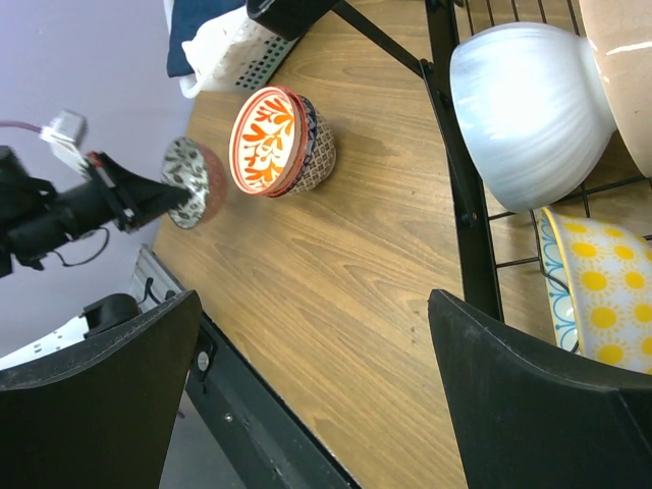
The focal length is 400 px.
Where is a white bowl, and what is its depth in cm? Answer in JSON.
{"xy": [537, 124], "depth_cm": 20.6}
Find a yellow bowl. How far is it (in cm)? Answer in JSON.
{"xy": [605, 259], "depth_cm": 17.8}
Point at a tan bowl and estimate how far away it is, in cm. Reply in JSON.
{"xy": [618, 25], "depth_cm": 17.4}
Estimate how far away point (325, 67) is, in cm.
50.8
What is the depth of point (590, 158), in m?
0.220
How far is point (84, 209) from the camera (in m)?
0.472
